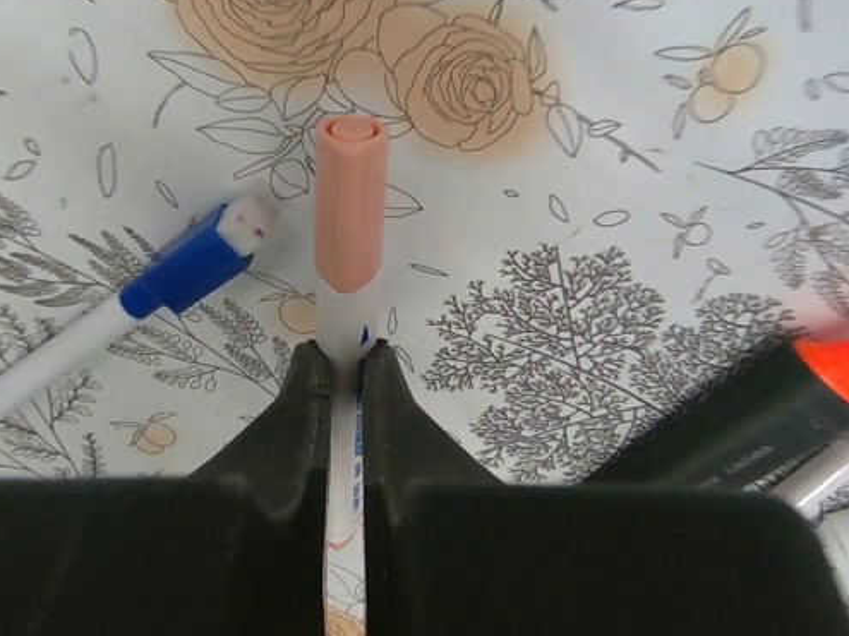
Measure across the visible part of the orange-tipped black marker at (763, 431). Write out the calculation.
Real size ≈ 2.5 cm
Opposite edges: (736, 377), (781, 467)
Size in the image = √((781 − 736)² + (467 − 377)²) = 101 px
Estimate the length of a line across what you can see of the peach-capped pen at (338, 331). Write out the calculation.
Real size ≈ 1.2 cm
Opposite edges: (318, 331), (376, 333)
Size in the image = √((376 − 318)² + (333 − 331)²) = 58 px
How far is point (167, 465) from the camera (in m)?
0.196
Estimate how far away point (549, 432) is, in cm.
18.2
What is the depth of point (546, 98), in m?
0.134
